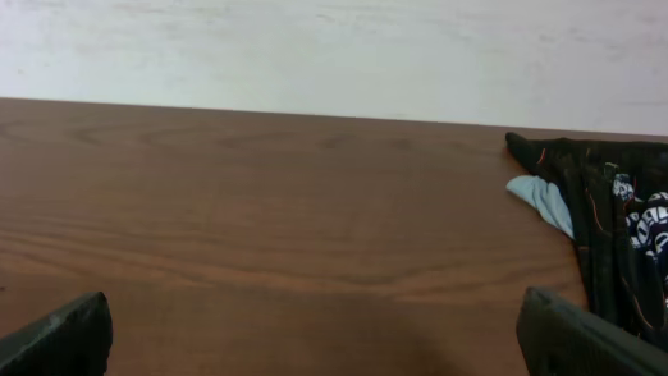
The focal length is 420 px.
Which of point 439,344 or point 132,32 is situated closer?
point 439,344

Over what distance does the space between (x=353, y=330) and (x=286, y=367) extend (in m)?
0.055

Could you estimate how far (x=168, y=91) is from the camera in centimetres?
58.6

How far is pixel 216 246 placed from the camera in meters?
0.357

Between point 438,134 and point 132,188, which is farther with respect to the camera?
point 438,134

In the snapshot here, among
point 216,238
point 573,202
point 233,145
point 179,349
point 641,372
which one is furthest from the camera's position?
point 233,145

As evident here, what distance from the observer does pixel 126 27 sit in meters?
0.536

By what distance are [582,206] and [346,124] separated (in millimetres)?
301

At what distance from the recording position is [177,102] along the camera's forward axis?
0.596m

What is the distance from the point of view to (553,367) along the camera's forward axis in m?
0.085

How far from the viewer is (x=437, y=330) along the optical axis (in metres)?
0.302

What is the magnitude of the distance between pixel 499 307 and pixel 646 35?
437 millimetres

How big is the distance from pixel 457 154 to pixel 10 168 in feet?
1.706

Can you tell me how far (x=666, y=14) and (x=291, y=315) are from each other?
570mm

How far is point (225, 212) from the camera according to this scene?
39.6 cm

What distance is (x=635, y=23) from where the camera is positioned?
0.521 m

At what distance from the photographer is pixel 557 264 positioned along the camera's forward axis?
1.214ft

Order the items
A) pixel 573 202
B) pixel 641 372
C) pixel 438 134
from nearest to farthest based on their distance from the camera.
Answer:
pixel 641 372, pixel 573 202, pixel 438 134

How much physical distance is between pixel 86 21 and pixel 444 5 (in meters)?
0.473

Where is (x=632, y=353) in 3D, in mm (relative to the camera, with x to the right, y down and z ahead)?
(47, 26, 69)

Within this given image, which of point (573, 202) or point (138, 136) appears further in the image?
point (138, 136)

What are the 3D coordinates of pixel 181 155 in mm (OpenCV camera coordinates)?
(-182, -39, 483)

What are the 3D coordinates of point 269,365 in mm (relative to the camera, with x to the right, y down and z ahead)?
(-42, 114, 268)
